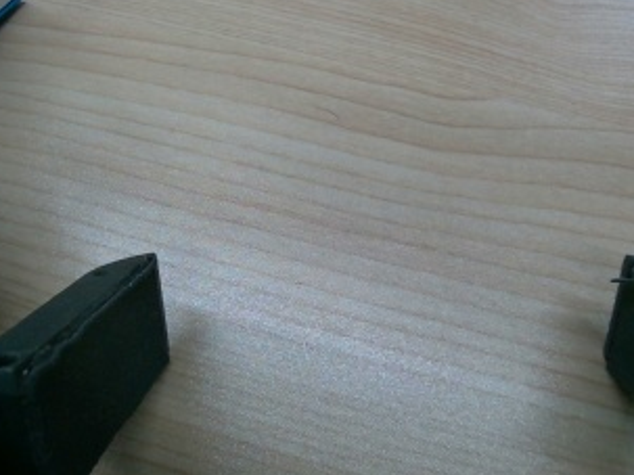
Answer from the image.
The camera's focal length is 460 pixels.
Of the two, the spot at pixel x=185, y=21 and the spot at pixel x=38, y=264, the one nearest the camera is the spot at pixel x=38, y=264.
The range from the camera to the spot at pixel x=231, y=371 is 3.8 in.
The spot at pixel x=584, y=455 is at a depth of 3.3 in.
